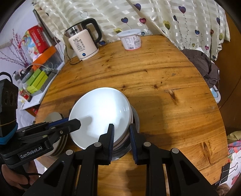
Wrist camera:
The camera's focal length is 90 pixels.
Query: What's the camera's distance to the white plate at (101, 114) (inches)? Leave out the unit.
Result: 6.7
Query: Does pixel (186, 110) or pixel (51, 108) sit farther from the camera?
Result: pixel (51, 108)
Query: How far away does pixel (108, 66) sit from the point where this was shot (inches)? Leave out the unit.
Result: 14.1
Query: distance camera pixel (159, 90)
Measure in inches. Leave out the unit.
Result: 8.8
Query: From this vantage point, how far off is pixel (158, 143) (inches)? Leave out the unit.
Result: 6.1
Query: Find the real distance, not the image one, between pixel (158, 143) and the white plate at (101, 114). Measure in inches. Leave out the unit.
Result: 4.9
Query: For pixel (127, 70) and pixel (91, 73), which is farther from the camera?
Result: pixel (91, 73)
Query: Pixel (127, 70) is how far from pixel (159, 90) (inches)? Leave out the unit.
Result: 5.4
